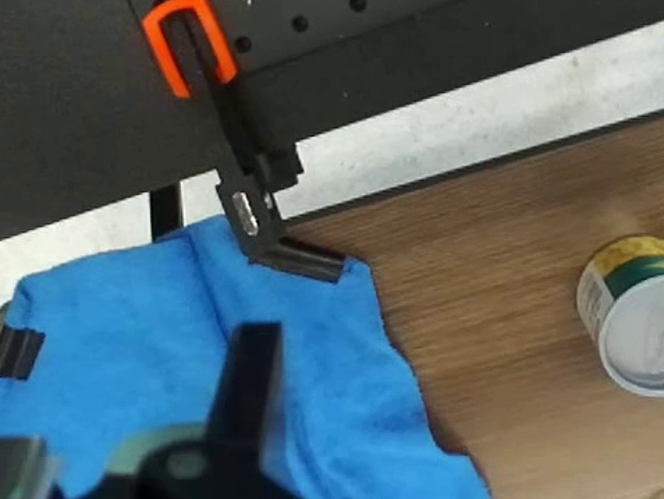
Operator: quick q: the spot at column 597, row 108 farther from cam than the spot at column 494, row 173? (yes/no)
Robot: yes
Operator: Distance of the spot at column 25, row 106 relative to the spot at column 494, row 173? In millimetres, please. Just the number.
Robot: 231
Operator: The spot at column 585, row 151 is how far from the camera? In millimetres, please. Just the number.
Robot: 520
Operator: Looking at this photo, would you say the spot at column 254, row 205 is nearer to the camera than the spot at column 473, row 407? (yes/no)
Robot: yes
Operator: The spot at column 635, row 261 is how far from the camera? In millimetres, please. Just the number.
Robot: 508
